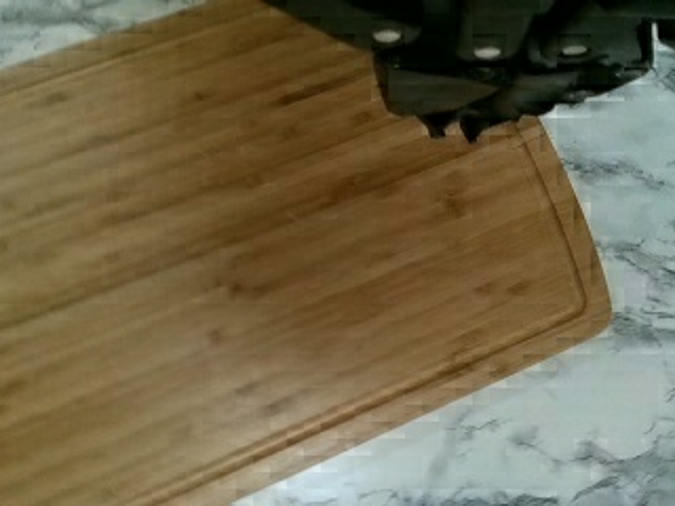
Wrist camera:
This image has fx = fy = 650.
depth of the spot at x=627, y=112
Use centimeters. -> The spot at x=627, y=112 sits about 45.2cm away.
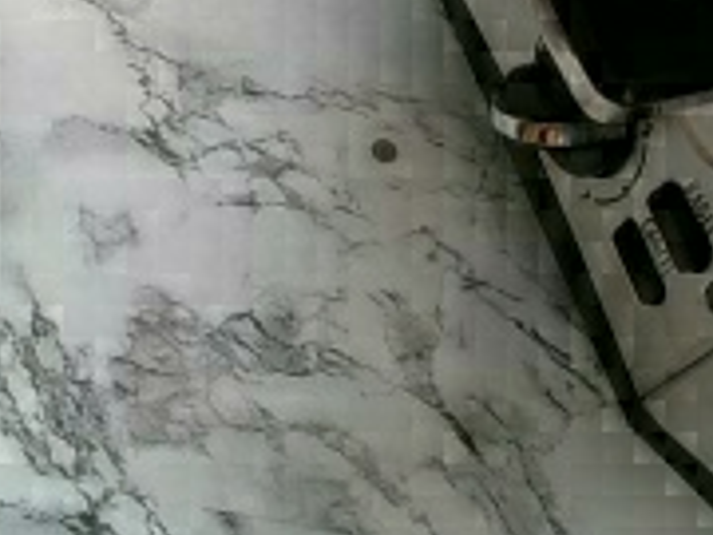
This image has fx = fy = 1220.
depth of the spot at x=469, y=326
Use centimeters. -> The spot at x=469, y=326 sits about 26.4cm away.
